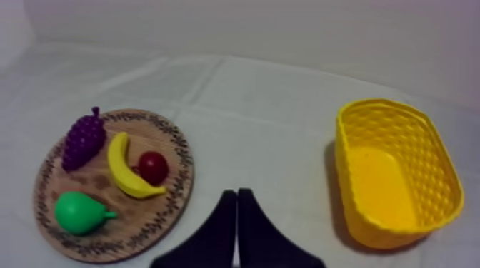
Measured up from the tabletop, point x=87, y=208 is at 4.2 cm.
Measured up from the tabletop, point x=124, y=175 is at 3.5 cm.
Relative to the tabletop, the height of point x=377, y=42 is 10.2 cm.
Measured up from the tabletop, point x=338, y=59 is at 3.7 cm.
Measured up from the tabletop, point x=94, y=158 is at 0.0 cm.
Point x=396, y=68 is 4.9 cm above the tabletop.
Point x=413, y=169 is 2.7 cm above the tabletop.
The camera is 37.9 cm above the tabletop.
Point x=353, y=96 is 0.0 cm above the tabletop.
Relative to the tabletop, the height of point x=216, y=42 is 2.9 cm.
